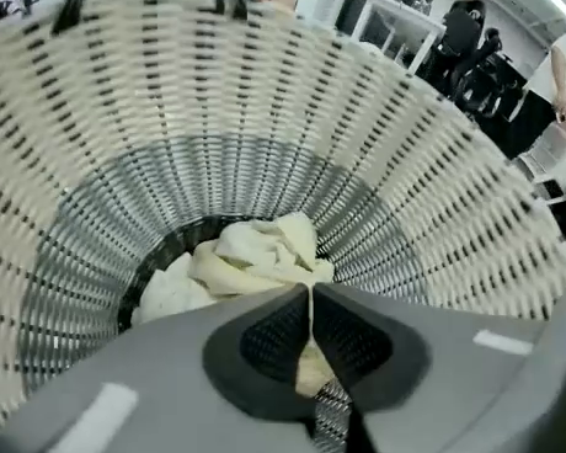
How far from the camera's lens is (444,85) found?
2.931 ft

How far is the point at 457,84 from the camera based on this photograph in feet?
2.731

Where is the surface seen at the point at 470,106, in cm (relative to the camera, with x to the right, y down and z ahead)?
(273.3, -165.9, 151.9)

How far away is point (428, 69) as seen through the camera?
882mm

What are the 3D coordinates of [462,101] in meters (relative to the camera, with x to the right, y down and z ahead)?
(2.580, -1.724, 1.547)

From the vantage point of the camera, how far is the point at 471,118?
1645 mm

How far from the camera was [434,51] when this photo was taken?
725 millimetres

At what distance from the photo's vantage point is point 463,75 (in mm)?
769

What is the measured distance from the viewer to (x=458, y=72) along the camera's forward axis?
762 mm

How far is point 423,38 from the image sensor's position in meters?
0.707

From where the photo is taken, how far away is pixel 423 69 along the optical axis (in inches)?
35.88
